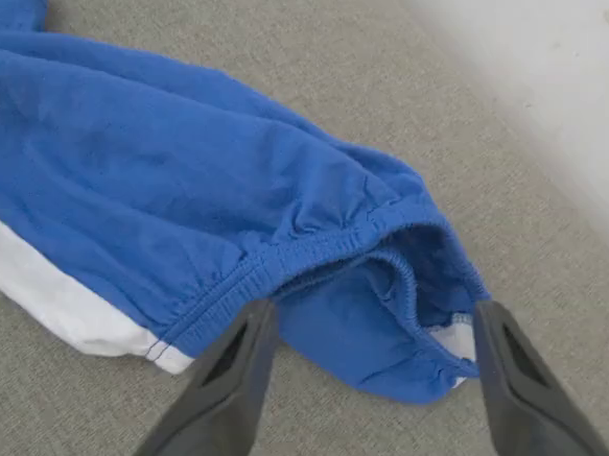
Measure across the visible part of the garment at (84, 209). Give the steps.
Actual size ≈ 13.5 cm
Endpoints: (29, 312), (167, 58)
Apparent size = √((167 − 29)² + (312 − 58)²) = 289 px
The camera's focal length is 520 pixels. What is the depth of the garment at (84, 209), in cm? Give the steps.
Depth = focal length × actual size ÷ apparent size = 520 × 13.5 ÷ 289 = 24.3 cm
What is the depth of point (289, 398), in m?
0.25
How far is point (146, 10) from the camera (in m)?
0.31
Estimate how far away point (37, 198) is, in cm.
23.4
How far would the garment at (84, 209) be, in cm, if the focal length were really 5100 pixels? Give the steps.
Depth = focal length × actual size ÷ apparent size = 5100 × 13.5 ÷ 289 = 238.2 cm
